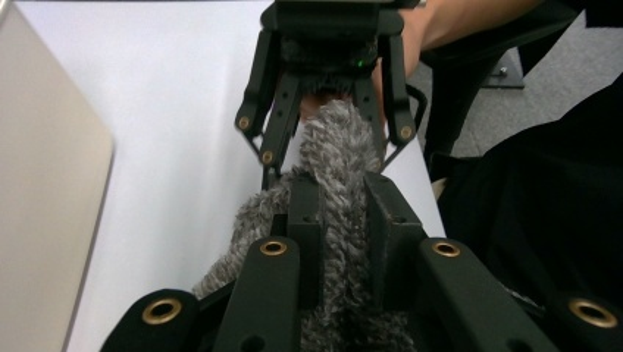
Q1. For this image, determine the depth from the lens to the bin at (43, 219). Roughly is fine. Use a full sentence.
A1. Measured from the camera, the bin at (43, 219) is 0.20 metres away.

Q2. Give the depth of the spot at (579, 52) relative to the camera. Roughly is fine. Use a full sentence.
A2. The distance between the lens and the spot at (579, 52) is 1.43 metres.

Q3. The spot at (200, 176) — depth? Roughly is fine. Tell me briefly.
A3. The spot at (200, 176) is at a depth of 0.30 metres.

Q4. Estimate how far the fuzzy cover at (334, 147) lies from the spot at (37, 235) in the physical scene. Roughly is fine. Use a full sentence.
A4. The actual distance between the spot at (37, 235) and the fuzzy cover at (334, 147) is close to 0.21 metres.

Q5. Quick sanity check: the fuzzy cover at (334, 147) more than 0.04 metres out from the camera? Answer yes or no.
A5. yes

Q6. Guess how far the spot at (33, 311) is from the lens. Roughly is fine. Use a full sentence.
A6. The range from the camera to the spot at (33, 311) is 0.19 metres.

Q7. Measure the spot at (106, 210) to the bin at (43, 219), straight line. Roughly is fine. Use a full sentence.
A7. The distance of the spot at (106, 210) from the bin at (43, 219) is about 0.07 metres.

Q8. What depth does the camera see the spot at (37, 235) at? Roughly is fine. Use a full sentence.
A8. Looking through the camera, the spot at (37, 235) is about 0.20 metres away.

